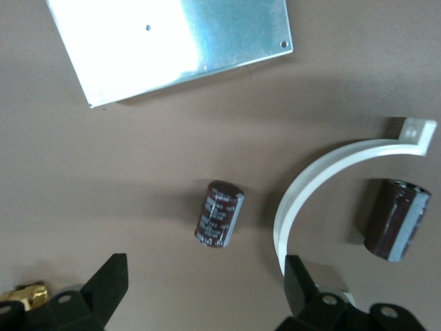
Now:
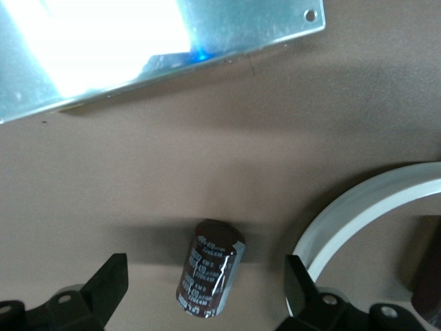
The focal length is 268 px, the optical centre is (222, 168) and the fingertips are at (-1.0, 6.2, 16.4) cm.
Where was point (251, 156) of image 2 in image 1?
[249, 134]
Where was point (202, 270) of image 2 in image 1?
[214, 211]
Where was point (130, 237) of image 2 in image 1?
[161, 195]
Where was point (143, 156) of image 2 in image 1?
[173, 134]
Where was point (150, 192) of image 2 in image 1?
[177, 160]
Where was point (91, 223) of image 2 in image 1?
[133, 183]
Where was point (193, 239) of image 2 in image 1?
[208, 191]
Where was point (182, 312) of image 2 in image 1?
[199, 246]
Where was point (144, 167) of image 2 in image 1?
[173, 142]
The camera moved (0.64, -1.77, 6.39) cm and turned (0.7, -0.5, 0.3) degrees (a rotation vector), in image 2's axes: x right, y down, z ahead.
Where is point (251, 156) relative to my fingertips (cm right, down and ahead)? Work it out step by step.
Match in image 1: (249, 134)
Lens distortion: small
With the camera's turn undone = (249, 134) rotated by (-0.7, 0.5, -0.3) degrees = (251, 137)
Parallax in y = 137 − 156 = -19 px
Pixels from centre = 137 − 168 = -31 px
Depth = (focal length × move down − pixels from centre × move ahead) ÷ parallax = (268 × (-1.77) − (-31) × 6.39) ÷ (-19) = (-474.36 − (-198.09)) ÷ (-19) = -276.27 ÷ (-19) = 14.5 cm
Right of the camera = (x − centre x) × depth ÷ focal length = (251 − 222) × 14.5 ÷ 268 = 1.6 cm
Down from the camera = (y − centre y) × depth ÷ focal length = (156 − 168) × 14.5 ÷ 268 = -0.6 cm
Offset = (right, down, depth) − fingertips = (1.6, -0.6, 14.5) − (-1.0, 6.2, 16.4) = (2.6, -6.8, -1.9) cm
Between the fingers? no
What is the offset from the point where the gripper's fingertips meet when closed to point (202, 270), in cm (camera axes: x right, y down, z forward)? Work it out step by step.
Match in image 1: (214, 211)
Lens distortion: small
With the camera's turn undone = (214, 211) rotated by (-0.7, 0.5, -0.3) degrees = (217, 214)
Parallax in y = 214 − 270 = -56 px
Pixels from centre = 214 − 168 = 46 px
Depth = (focal length × move down − pixels from centre × move ahead) ÷ parallax = (268 × (-1.77) − 46 × 6.39) ÷ (-56) = (-474.36 − 293.94) ÷ (-56) = -768.3 ÷ (-56) = 13.7 cm
Right of the camera = (x − centre x) × depth ÷ focal length = (202 − 222) × 13.7 ÷ 268 = -1.0 cm
Down from the camera = (y − centre y) × depth ÷ focal length = (270 − 168) × 13.7 ÷ 268 = 5.2 cm
Offset = (right, down, depth) − fingertips = (-1.0, 5.2, 13.7) − (-1.0, 6.2, 16.4) = (0.0, -1.0, -2.7) cm
Between the fingers? maybe
